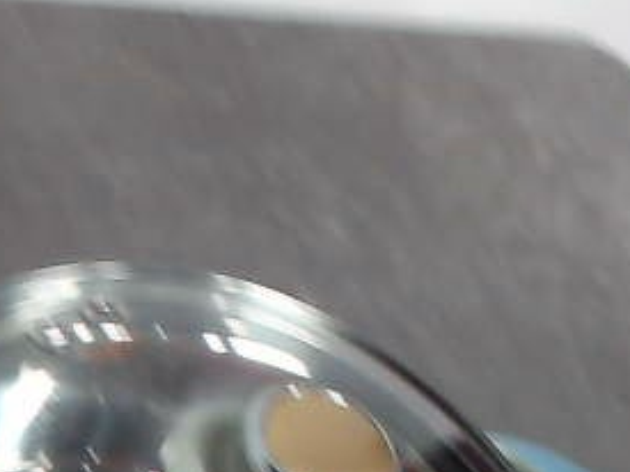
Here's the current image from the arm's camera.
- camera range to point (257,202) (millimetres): 704
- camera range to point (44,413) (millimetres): 345
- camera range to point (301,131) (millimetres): 800
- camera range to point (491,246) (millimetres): 784
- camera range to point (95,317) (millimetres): 353
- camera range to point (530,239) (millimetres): 815
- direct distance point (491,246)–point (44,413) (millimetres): 493
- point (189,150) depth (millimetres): 719
